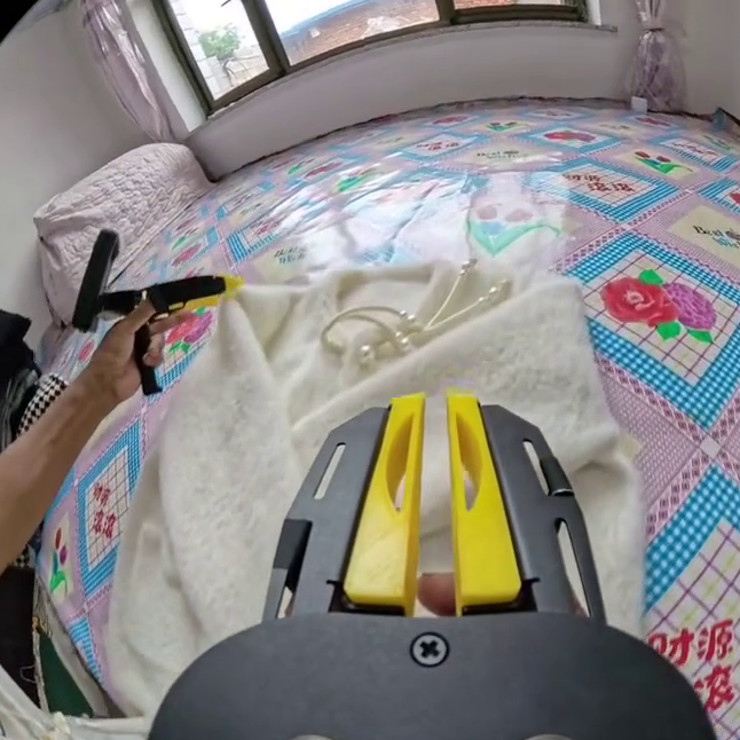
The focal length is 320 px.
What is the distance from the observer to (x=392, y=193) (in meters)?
0.695

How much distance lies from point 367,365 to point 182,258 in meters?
1.014

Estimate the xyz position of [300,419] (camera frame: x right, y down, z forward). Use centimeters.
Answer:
(-7.2, 5.0, 33.3)

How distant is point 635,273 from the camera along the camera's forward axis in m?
0.335

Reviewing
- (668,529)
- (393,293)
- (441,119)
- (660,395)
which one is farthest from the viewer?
(441,119)

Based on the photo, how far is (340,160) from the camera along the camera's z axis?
40.29 inches

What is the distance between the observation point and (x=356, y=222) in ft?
2.138

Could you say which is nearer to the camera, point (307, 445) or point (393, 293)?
point (307, 445)

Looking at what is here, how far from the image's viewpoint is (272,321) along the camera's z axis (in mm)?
463

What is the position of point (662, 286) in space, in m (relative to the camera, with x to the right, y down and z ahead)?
(0.374, -0.124, 0.306)

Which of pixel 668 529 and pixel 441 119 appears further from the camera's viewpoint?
pixel 441 119

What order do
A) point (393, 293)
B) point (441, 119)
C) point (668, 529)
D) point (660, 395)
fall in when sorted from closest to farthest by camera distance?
point (668, 529) → point (660, 395) → point (393, 293) → point (441, 119)

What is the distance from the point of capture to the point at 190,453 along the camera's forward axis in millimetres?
331

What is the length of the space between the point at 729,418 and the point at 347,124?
1.880 metres

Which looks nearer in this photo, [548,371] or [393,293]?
[548,371]

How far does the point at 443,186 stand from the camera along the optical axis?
0.639 m

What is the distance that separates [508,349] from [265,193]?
1.168m

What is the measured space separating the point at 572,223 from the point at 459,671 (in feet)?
1.908

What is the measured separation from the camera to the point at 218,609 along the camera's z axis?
0.775 feet

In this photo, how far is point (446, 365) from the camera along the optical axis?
28.9 cm

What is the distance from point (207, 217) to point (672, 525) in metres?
1.634

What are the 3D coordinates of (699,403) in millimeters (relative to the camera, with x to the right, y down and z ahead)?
(324, 25, 211)

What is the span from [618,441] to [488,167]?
0.694 meters
